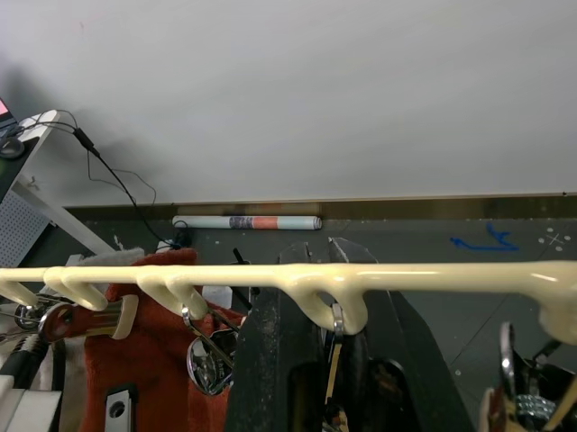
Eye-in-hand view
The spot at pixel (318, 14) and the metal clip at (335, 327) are 0.76m apart.
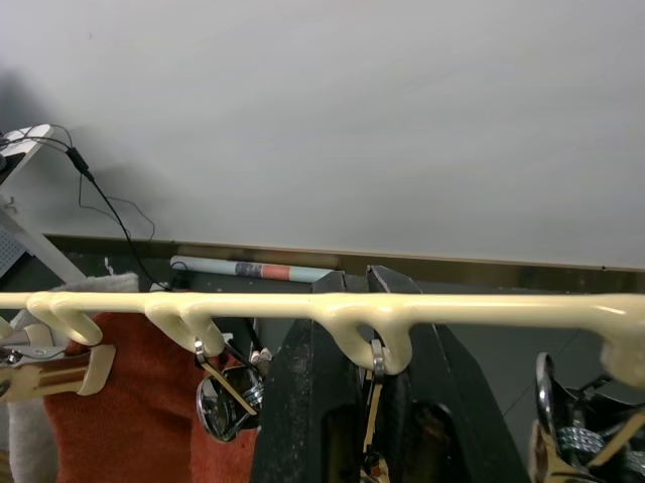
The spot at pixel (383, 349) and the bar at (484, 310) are 0.02m apart.
